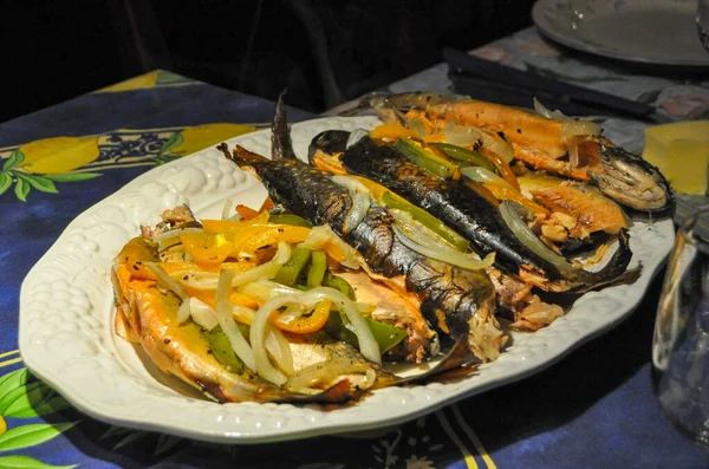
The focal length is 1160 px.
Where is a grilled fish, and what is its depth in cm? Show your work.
Location: (470, 216)
Edges: (317, 136), (624, 280)
Apparent span = √((624 − 317)² + (280 − 136)²) = 339 px
Actual span ≈ 21.3 cm
Depth = focal length × actual span / apparent span = 1160 × 21.3 / 339 = 72.9 cm
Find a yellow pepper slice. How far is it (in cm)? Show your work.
Location: (305, 320)
Edges: (278, 327), (329, 312)
Apparent span = √((329 − 278)² + (327 − 312)²) = 53 px
Actual span ≈ 2.9 cm
Depth = focal length × actual span / apparent span = 1160 × 2.9 / 53 = 63.5 cm
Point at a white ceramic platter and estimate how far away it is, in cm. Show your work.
Location: (156, 396)
Edges: (24, 311), (652, 311)
Apparent span = 652 − 24 = 628 px
Actual span ≈ 34.9 cm
Depth = focal length × actual span / apparent span = 1160 × 34.9 / 628 = 64.5 cm
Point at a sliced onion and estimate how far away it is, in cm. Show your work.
Location: (281, 290)
Edges: (239, 287), (373, 307)
Apparent span = √((373 − 239)² + (307 − 287)²) = 135 px
Actual span ≈ 7.7 cm
Depth = focal length × actual span / apparent span = 1160 × 7.7 / 135 = 66.2 cm
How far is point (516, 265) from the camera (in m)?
0.692
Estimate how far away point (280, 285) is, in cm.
65.6
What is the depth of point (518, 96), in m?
0.953
